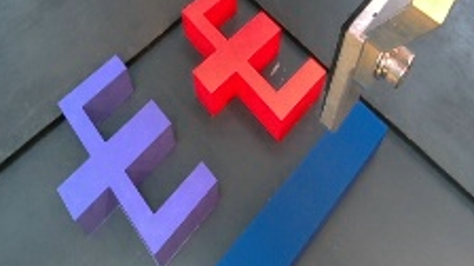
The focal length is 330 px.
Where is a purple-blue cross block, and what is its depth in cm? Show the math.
Position in the image: (113, 174)
Endpoints: (64, 99), (181, 243)
Size in pixels = √((181 − 64)² + (243 − 99)²) = 186 px
Physical size ≈ 15.6 cm
Distance from the camera = focal length × physical size / size in pixels = 330 × 15.6 / 186 = 27.7 cm
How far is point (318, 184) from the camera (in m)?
0.273
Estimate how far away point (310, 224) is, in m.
0.257
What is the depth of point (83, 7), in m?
0.346
